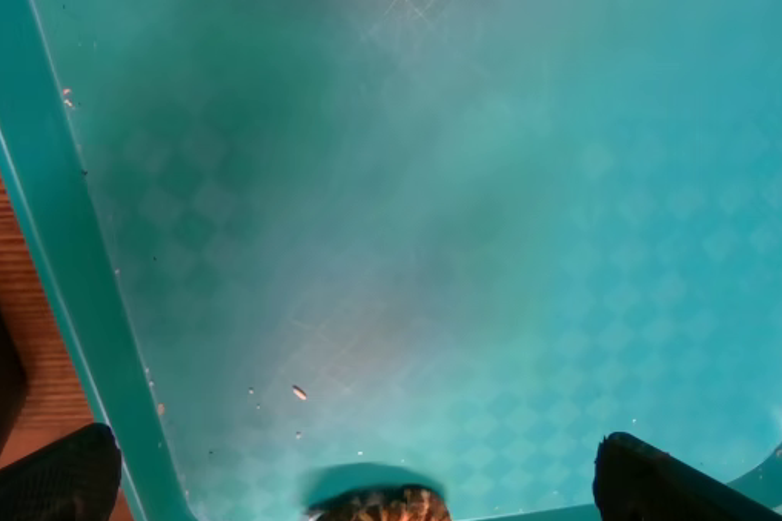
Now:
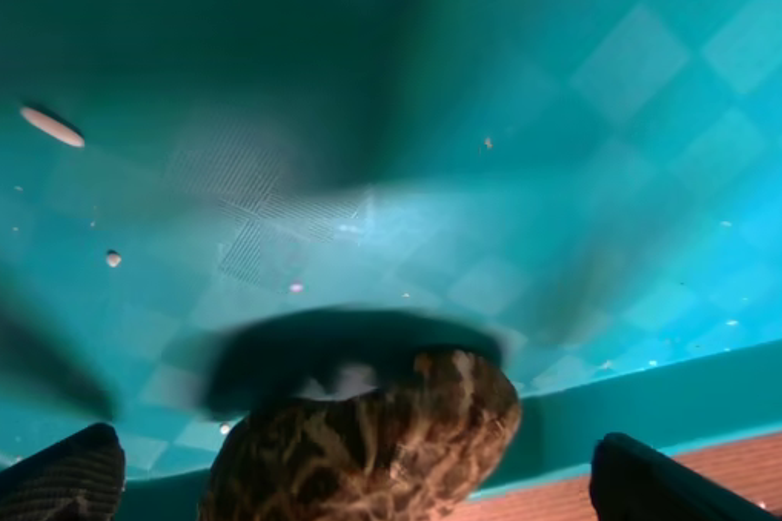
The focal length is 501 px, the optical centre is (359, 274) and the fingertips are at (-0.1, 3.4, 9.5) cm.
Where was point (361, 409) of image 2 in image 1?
[380, 508]
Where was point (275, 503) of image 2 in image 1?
out of view
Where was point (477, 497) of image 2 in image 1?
out of view
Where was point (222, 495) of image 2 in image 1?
out of view
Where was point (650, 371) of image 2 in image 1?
[516, 516]
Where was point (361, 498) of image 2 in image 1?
out of view
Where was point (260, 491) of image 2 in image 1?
out of view
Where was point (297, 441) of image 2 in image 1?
[354, 519]
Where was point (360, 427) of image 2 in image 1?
[380, 515]
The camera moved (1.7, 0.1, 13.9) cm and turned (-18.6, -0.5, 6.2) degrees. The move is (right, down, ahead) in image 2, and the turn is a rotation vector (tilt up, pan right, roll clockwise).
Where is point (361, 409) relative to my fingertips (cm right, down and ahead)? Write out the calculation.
In image 1: (380, 508)
Lens distortion: small
With the camera's turn undone = (380, 508) rotated by (18.6, 0.5, -6.2) degrees = (397, 327)
Shift in y = 327 - 409 = -82 px
Pixels from centre = 327 - 274 = 53 px
Depth = (focal length * move down - pixels from centre * move ahead) / shift = (501 * 0.1 - 53 * 13.9) / (-82) = (50.1 - 736.7) / (-82) = -686.6 / (-82) = 8.4 cm
Right of the camera = (x - centre x) * depth / focal length = (361 - 359) * 8.4 / 501 = 0.0 cm
Down from the camera = (y - centre y) * depth / focal length = (409 - 274) * 8.4 / 501 = 2.3 cm
Offset = (right, down, depth) - fingertips = (0.0, 2.3, 8.4) - (-0.1, 3.4, 9.5) = (0.1, -1.1, -1.1) cm
Would the fingertips close on that exact spot? maybe
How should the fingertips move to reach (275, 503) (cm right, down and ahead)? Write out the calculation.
In image 1: out of view, so can't triangulate
Estimated depth ≈ 8.0 cm
Right of the camera = (x - centre x) * depth / focal length = (275 - 359) * 8.0 / 501 = -1.3 cm
Down from the camera = (y - centre y) * depth / focal length = (503 - 274) * 8.0 / 501 = 3.7 cm
Offset = (right, down, depth) - fingertips = (-1.3, 3.7, 8.0) - (-0.1, 3.4, 9.5) = (-1.2, 0.3, -1.5) cm
Would the fingertips close on that exact spot? yes
